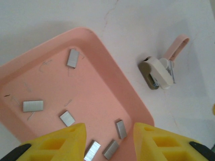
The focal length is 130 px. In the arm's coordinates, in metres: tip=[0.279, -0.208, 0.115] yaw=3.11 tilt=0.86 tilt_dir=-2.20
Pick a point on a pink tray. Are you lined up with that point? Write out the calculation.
Pink tray: pixel (117, 80)
Where the gripper would land if it went straight down: (70, 121)
Gap right in the image ≈ 0.059 m
Gap up in the image ≈ 0.055 m
Image right, in the arm's axes = (cos(yaw), sin(yaw)) = (cos(3.11), sin(3.11)) = (-1.000, 0.032)
Image up, in the arm's axes = (-sin(yaw), cos(yaw)) = (-0.032, -1.000)
Move = gap right × image right + gap up × image up = 0.059 × (-1.000, 0.032) + 0.055 × (-0.032, -1.000) = (-0.061, -0.053) m
New position = tip + move = (0.279, -0.208) + (-0.061, -0.053) = (0.218, -0.261) m
Distance to move = √((-0.061)² + (-0.053)²) = 0.081 m
Lined up (within 0.02 m)? 0.081 ≥ 0.02, so no
